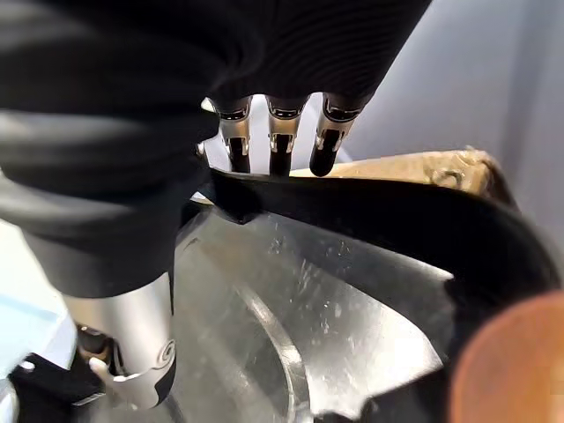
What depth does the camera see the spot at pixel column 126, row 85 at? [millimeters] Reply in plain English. 42 millimeters from the camera.
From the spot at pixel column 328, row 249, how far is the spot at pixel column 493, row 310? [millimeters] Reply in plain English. My estimate is 70 millimeters.
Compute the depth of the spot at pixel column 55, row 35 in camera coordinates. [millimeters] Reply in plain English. 35 millimeters from the camera.
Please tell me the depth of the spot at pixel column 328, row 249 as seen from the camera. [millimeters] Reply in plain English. Approximately 147 millimeters.
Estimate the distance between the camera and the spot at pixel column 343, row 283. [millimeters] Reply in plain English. The camera is 137 millimeters from the spot at pixel column 343, row 283.
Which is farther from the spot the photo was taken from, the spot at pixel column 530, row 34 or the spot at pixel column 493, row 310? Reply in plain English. The spot at pixel column 530, row 34, by depth.
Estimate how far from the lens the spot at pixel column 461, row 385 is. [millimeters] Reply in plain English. About 92 millimeters from the camera.
